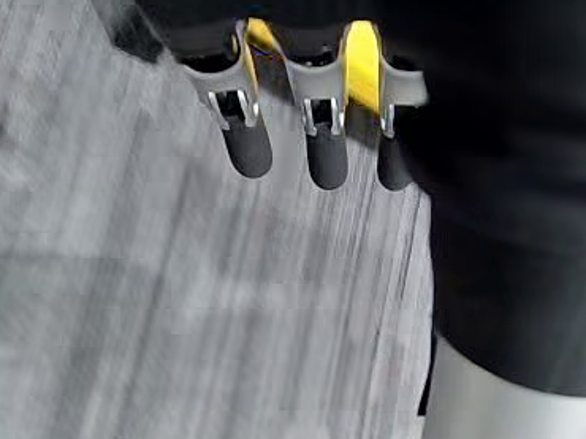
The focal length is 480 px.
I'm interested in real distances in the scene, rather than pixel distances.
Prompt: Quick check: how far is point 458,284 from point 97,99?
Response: ~65.6cm

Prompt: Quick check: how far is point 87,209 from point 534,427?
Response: ~63.2cm

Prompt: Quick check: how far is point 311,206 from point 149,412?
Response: ~37.4cm

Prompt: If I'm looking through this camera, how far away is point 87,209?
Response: ~63.8cm

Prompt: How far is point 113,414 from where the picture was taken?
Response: ~61.2cm

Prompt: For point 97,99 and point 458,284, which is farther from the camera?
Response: point 97,99

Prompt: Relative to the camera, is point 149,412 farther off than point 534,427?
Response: yes

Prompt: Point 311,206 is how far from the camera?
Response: ~77.8cm

